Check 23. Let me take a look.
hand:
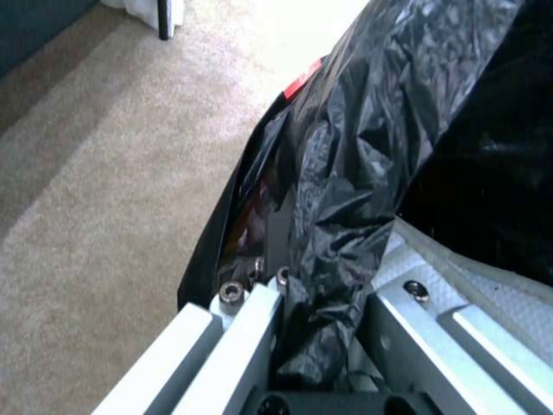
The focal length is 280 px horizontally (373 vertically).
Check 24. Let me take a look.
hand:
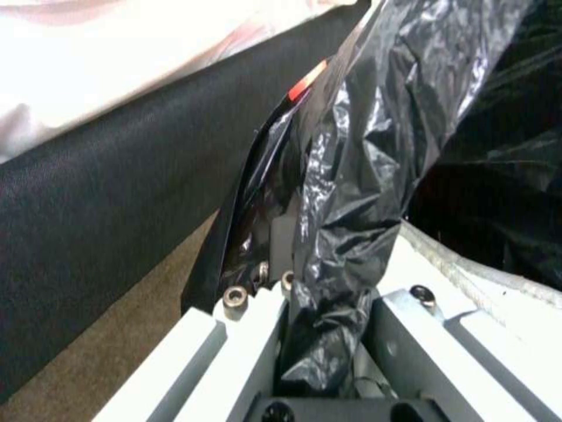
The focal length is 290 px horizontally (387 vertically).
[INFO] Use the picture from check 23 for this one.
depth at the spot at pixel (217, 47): 0.84 m.
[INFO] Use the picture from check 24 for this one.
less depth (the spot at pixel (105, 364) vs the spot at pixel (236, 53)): The spot at pixel (236, 53).
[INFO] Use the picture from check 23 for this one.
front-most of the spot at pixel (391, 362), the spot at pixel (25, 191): The spot at pixel (391, 362).
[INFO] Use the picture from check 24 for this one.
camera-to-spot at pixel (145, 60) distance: 0.20 m.
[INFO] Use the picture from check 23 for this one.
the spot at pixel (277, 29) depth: 0.99 m.
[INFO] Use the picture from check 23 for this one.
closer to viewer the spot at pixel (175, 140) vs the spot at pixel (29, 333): The spot at pixel (29, 333).
